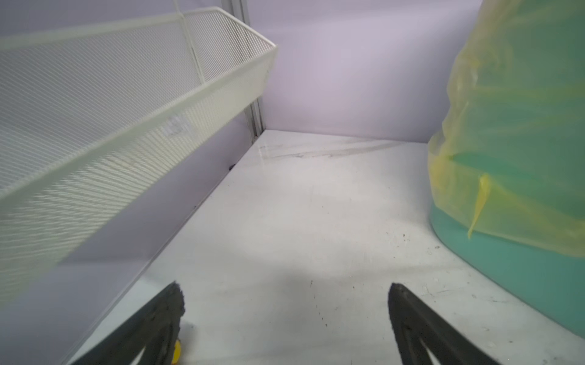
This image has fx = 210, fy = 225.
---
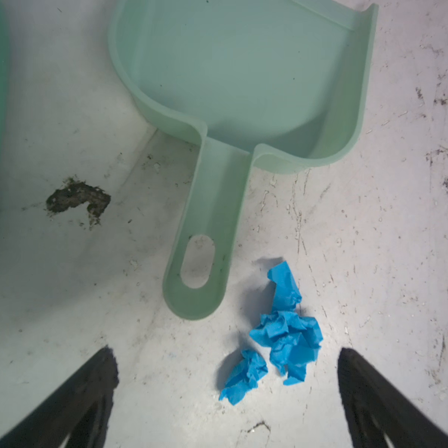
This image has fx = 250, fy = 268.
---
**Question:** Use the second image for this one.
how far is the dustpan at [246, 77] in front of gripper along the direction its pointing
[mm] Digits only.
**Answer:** 119

